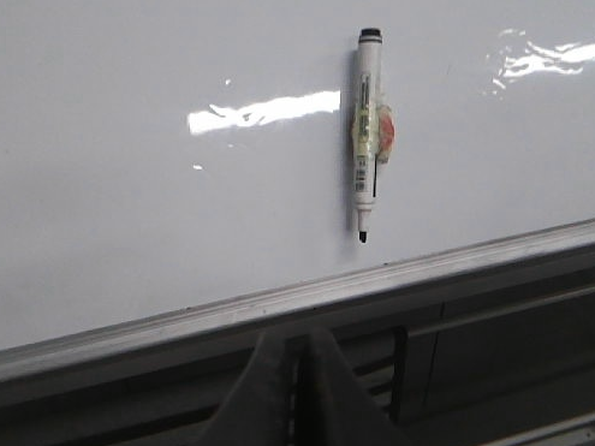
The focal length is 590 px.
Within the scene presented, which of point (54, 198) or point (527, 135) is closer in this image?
point (54, 198)

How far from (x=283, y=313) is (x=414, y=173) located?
0.130m

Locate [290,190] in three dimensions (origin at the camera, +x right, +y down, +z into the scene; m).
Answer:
(-0.005, -0.021, 0.388)

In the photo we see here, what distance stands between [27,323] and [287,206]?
0.573ft

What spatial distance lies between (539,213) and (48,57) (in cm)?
34.4

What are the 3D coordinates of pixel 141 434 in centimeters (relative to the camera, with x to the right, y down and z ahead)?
(-12.6, 17.0, 48.5)

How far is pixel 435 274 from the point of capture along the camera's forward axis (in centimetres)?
41.3

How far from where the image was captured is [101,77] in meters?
0.355

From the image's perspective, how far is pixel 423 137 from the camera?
1.326ft

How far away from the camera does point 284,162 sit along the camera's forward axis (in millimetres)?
384

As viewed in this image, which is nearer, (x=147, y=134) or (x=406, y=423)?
(x=147, y=134)

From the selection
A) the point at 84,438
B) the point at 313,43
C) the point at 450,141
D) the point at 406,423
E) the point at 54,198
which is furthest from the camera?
the point at 406,423

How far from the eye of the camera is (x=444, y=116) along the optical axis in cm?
40.5

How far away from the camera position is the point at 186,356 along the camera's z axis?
15.87 inches

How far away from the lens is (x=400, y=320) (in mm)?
506

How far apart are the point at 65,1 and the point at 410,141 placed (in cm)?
23.2

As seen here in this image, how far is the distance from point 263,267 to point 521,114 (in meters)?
0.210

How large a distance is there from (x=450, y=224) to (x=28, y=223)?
10.81 inches

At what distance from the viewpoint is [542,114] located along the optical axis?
0.421m

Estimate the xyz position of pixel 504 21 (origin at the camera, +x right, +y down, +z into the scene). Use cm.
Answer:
(14.2, -13.8, 40.6)

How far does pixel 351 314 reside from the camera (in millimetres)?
427

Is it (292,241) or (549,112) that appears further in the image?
(549,112)

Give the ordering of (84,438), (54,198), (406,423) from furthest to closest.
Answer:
(406,423) → (84,438) → (54,198)
